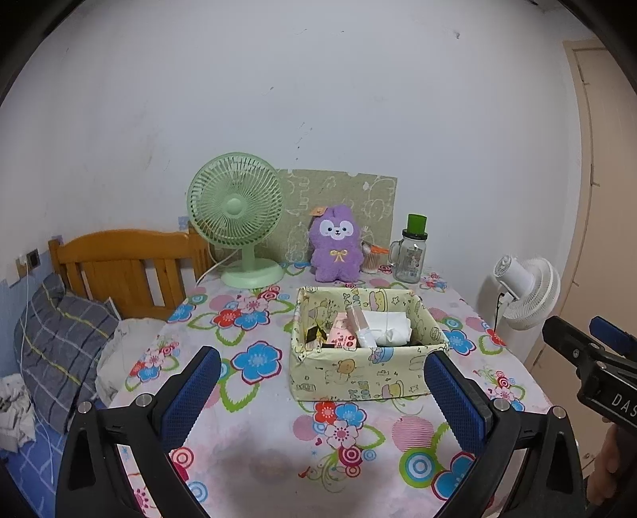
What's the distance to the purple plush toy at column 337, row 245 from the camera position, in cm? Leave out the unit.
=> 62.6
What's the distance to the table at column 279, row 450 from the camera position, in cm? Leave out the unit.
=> 22.9
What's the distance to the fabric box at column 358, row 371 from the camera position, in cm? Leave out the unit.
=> 26.7
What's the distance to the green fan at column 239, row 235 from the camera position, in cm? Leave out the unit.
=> 50.4
